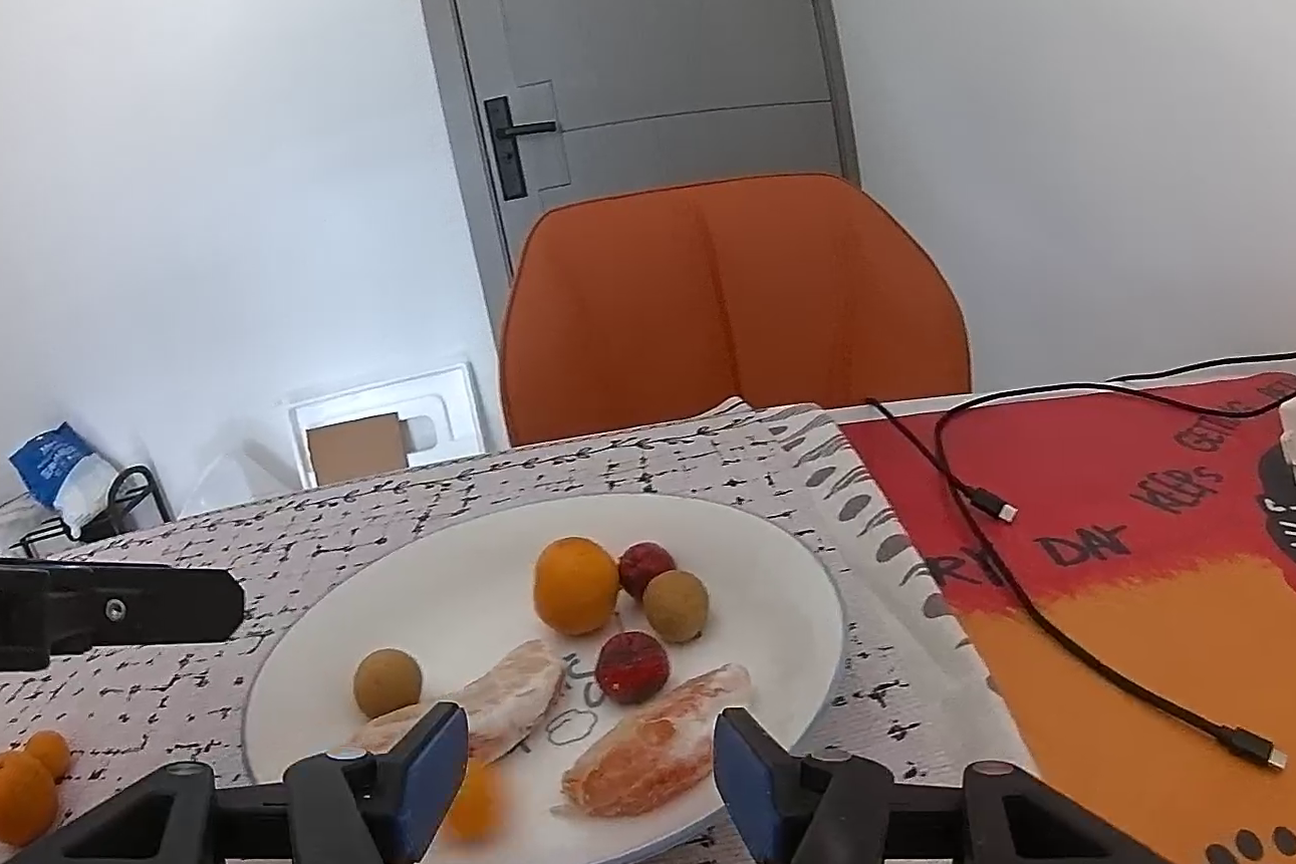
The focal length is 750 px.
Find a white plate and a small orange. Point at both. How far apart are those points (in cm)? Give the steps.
White plate: pixel (451, 600), depth ≈ 31.8 cm
Small orange: pixel (573, 578), depth ≈ 28.5 cm
Difference across the image ≈ 5.4 cm
Depth difference = 31.8 - 28.5 = 3.3 cm
Total distance = sqrt(difference across the image^2 + depth difference^2) = sqrt(5.4^2 + 3.3^2) = 6.3 cm
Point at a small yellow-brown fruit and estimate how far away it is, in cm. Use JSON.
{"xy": [390, 677], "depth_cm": 26.5}
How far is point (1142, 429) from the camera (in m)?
0.388
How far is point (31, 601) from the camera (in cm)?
11.4
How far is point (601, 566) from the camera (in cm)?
28.6
